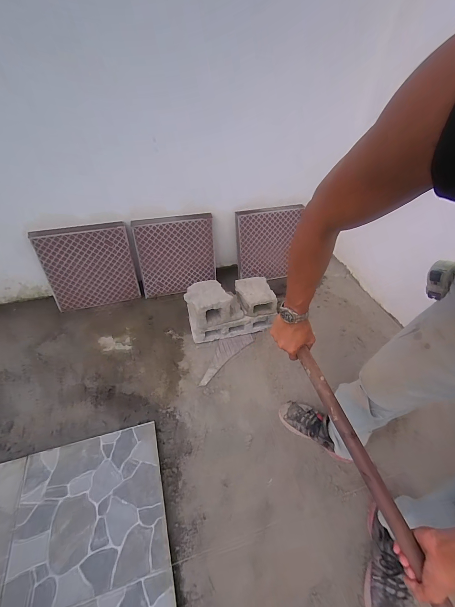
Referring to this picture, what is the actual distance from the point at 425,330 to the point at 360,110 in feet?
4.37

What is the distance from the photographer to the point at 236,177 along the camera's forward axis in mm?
1170

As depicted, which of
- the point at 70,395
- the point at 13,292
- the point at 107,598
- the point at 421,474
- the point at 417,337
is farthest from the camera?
the point at 13,292

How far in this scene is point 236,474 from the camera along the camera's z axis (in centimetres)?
88.9

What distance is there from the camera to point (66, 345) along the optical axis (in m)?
1.19

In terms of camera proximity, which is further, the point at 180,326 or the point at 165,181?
the point at 180,326

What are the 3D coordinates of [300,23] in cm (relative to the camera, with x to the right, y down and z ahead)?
(22.0, -84.1, 83.6)

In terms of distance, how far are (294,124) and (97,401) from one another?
4.548ft

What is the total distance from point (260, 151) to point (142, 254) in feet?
2.21

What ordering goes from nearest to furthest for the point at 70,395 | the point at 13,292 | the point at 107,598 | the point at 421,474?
the point at 107,598
the point at 421,474
the point at 70,395
the point at 13,292

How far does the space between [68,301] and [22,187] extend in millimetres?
514

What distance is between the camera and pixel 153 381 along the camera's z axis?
1.11 meters

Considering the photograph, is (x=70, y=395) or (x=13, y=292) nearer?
(x=70, y=395)

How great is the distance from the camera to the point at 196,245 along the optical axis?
1355mm

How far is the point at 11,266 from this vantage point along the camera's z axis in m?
1.21

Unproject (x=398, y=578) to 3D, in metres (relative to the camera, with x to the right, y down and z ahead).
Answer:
(0.421, 0.677, 0.676)

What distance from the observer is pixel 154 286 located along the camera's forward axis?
139.3 cm

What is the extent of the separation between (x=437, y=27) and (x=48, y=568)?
2318mm

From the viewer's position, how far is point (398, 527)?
492 millimetres

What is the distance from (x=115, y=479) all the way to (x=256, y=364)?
0.64 metres

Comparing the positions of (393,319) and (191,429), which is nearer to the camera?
(191,429)

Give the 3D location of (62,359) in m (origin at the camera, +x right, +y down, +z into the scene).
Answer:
(-0.673, 0.232, 1.148)

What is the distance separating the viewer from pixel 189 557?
0.73m
